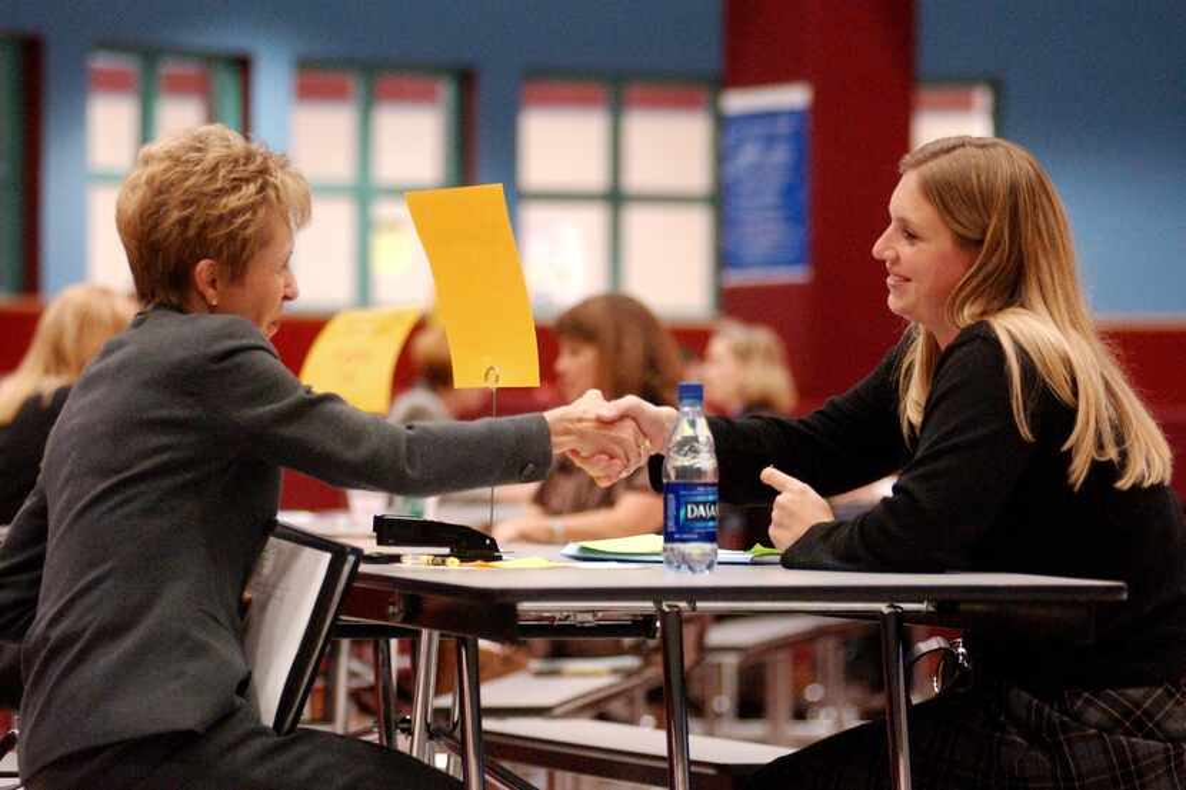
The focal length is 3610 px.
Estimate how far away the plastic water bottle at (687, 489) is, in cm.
411.7
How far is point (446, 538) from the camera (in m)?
4.449
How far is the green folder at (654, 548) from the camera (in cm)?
471.1
